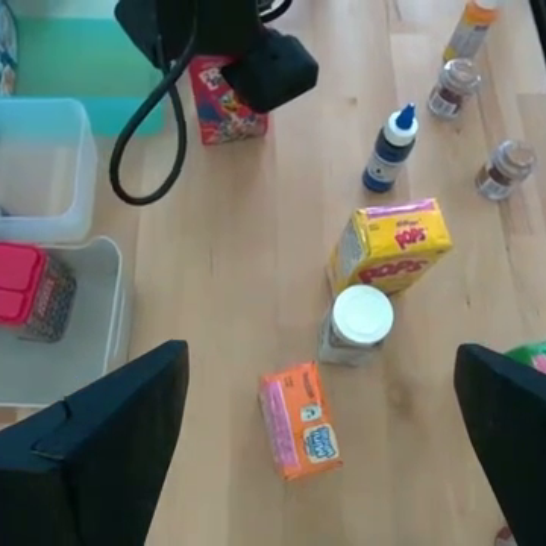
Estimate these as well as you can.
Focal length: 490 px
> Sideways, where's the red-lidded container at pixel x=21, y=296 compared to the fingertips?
Left 208 millimetres
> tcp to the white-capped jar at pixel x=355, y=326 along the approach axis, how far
Approximately 229 millimetres
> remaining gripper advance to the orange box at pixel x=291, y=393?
Approximately 182 millimetres
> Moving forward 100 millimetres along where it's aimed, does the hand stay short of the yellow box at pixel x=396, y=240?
Yes
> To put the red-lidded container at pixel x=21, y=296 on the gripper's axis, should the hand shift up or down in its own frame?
Down
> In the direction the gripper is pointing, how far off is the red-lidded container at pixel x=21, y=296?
Approximately 256 millimetres
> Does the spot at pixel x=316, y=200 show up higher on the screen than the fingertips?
Yes
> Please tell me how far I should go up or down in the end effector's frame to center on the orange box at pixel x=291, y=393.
Down 127 millimetres
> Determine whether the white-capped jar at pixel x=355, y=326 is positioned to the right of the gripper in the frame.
Yes
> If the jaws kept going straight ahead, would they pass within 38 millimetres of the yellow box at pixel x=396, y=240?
No
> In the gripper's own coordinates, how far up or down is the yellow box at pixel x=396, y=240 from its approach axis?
Down 42 millimetres
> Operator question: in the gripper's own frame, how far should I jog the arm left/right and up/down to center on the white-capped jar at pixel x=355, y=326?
Right 48 millimetres and down 101 millimetres
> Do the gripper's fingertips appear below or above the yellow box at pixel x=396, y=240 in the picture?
Below
